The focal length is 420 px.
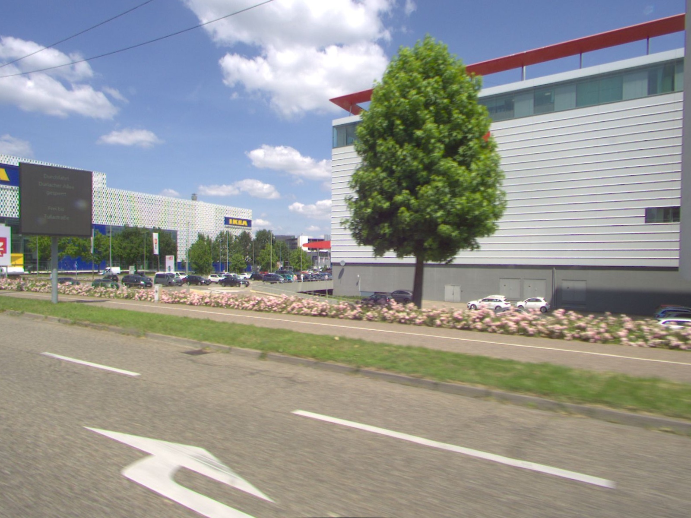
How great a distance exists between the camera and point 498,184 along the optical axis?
12141mm

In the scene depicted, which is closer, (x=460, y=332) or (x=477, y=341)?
(x=477, y=341)

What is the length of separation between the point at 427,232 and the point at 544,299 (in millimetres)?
43928

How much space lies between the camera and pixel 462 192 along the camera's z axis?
11.9m

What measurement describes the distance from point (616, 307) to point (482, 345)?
46489mm

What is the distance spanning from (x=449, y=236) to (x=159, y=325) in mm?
7778

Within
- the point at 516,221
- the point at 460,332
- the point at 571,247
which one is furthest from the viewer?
the point at 516,221

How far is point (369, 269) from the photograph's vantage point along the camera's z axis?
206ft

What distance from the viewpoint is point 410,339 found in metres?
9.05

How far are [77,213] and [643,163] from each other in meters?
51.2

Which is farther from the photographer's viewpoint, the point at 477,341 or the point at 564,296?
the point at 564,296

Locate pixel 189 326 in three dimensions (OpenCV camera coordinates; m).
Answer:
(-3.88, 1.62, 10.52)

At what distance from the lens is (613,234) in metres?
46.4

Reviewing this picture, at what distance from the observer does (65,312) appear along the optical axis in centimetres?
1348

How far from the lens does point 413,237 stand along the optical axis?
478 inches

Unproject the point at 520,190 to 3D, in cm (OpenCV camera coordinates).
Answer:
(2112, -795, 5157)

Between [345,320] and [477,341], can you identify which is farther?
[345,320]

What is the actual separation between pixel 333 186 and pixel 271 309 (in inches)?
2067

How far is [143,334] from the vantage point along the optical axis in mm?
9997

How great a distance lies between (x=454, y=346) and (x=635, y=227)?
155 feet

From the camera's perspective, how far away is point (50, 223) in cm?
1697

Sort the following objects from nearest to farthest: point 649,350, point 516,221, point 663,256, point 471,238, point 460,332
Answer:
point 649,350
point 460,332
point 471,238
point 663,256
point 516,221

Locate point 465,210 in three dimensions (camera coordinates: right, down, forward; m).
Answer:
(3.20, -1.23, 11.32)
